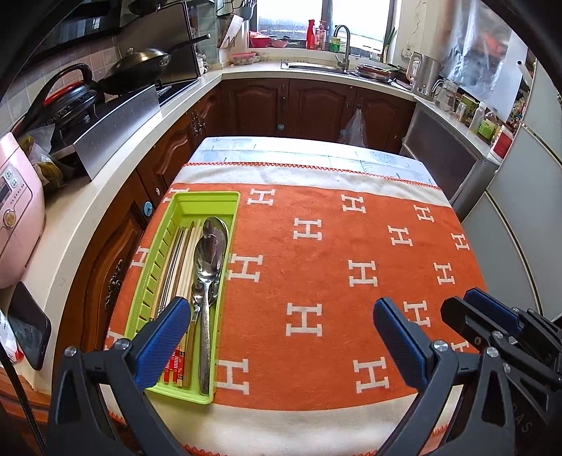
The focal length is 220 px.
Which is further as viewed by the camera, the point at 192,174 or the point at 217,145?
the point at 217,145

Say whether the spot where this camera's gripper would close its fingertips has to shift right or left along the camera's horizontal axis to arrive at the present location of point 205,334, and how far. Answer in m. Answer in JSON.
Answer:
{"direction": "left", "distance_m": 0.089}

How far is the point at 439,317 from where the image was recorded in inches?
10.15

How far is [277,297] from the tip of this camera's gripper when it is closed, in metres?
0.16

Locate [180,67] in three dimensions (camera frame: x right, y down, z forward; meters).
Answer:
(-0.475, -0.817, 0.708)

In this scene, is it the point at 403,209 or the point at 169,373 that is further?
the point at 403,209

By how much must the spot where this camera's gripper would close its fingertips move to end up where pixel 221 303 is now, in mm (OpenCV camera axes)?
(-68, 42, 108)

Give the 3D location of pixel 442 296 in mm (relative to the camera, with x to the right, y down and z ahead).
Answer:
(274, 98, 281)

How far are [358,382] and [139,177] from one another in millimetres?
578

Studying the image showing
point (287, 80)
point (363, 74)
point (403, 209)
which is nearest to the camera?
point (403, 209)

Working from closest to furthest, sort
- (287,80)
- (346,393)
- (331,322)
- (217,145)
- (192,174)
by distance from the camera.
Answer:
(346,393) → (331,322) → (192,174) → (217,145) → (287,80)

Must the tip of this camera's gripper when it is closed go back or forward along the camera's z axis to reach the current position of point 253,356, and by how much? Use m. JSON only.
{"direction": "forward", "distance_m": 0.103}

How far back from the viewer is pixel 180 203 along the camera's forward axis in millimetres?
348

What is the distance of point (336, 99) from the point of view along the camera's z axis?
959mm

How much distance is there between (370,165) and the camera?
49.4 cm

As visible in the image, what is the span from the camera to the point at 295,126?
110.3cm

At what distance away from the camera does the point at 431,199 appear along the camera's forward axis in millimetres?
431

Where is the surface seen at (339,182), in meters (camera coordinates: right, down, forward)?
(0.125, -0.117, 0.433)

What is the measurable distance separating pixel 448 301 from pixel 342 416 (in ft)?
0.63

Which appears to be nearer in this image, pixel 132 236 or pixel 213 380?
pixel 213 380

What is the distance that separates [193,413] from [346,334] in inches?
8.68

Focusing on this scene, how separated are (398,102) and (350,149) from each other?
797 mm

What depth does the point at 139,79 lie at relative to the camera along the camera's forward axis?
507 millimetres

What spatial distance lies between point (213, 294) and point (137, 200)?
0.34 meters

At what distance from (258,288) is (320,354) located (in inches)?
4.77

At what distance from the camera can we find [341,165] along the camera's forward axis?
0.48 m

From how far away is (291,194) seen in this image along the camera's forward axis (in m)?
0.40
